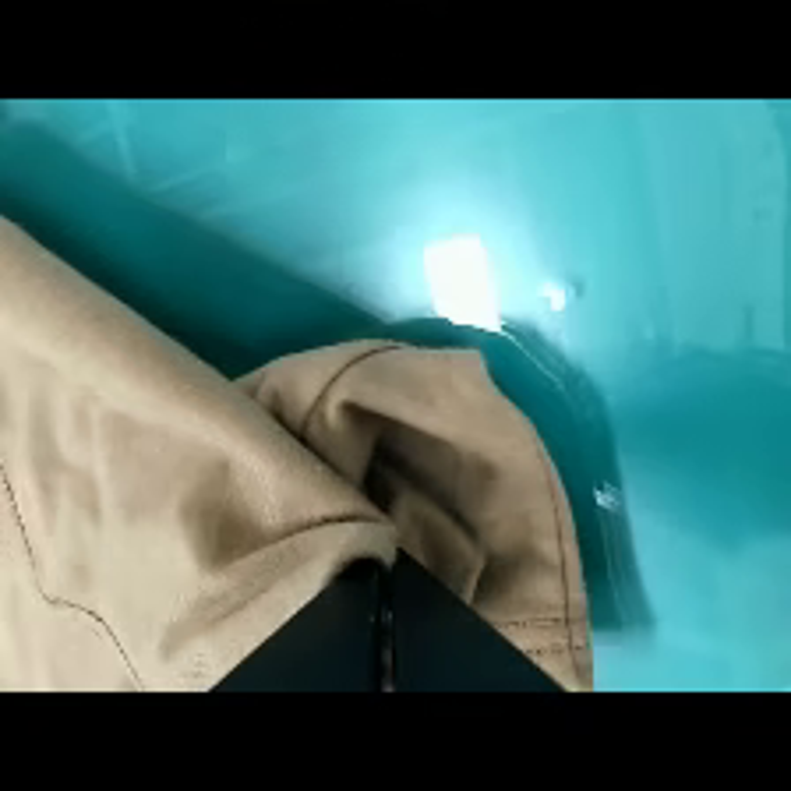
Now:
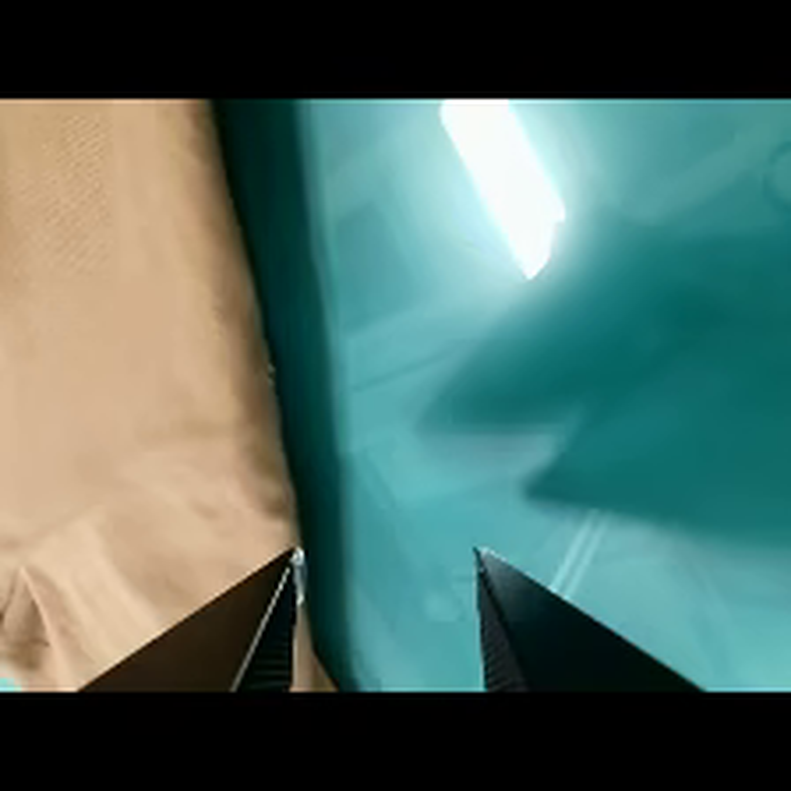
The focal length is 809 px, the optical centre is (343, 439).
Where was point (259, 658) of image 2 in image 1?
on the gripper
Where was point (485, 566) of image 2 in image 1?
on the gripper
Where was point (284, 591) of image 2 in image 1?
on the gripper
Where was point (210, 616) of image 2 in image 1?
on the gripper
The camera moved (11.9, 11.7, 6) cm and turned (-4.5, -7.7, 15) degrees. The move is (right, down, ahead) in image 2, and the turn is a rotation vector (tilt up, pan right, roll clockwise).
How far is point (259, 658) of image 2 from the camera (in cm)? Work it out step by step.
Same point in image 1: it moves with the camera, so can't triangulate
Depth by eye ~ 13.2 cm
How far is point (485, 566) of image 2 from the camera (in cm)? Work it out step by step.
Same point in image 1: it moves with the camera, so can't triangulate
Depth by eye ~ 15.5 cm
